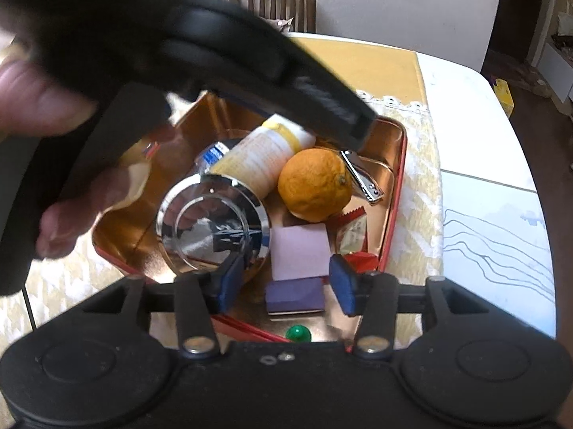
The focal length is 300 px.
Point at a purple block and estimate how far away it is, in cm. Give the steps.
Pixel: (298, 295)
Edges: (265, 299), (323, 293)
Span in the image = sqrt((323 - 265)^2 + (299 - 293)^2) = 58 px
Physical span ≈ 3.8 cm
Distance from the camera = focal length * physical span / span in the image = 300 * 3.8 / 58 = 19.7 cm
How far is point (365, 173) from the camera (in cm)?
25.6
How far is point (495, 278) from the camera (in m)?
0.193
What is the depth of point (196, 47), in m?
0.064
